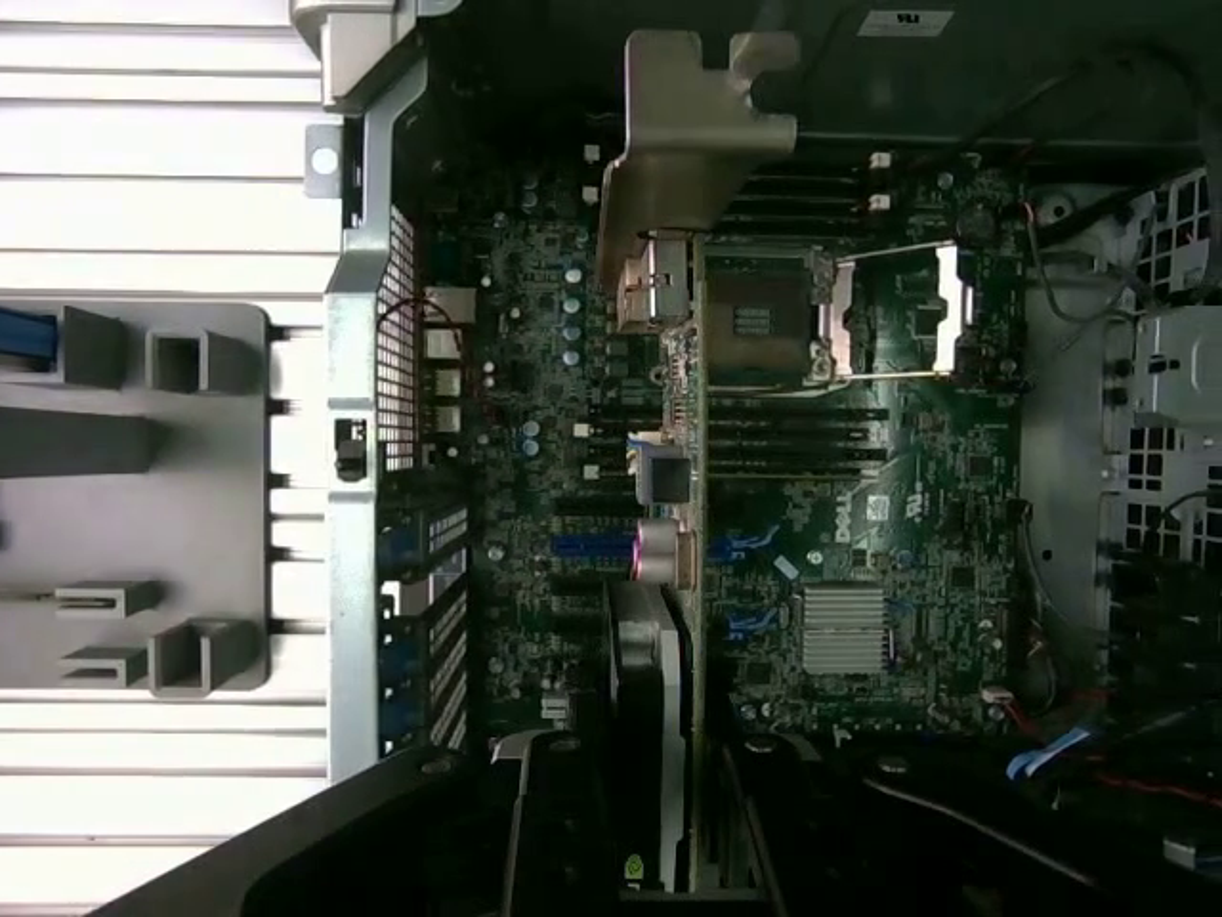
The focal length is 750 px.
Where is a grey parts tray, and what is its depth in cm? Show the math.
Pixel: (134, 568)
Opposite edges: (134, 302), (134, 688)
Size in the image = 688 - 302 = 386 px
True size: about 20.2 cm
Depth = focal length * true size / size in the image = 750 * 20.2 / 386 = 39.2 cm
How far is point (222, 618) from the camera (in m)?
0.400
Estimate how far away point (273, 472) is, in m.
0.403
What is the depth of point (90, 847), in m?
0.408
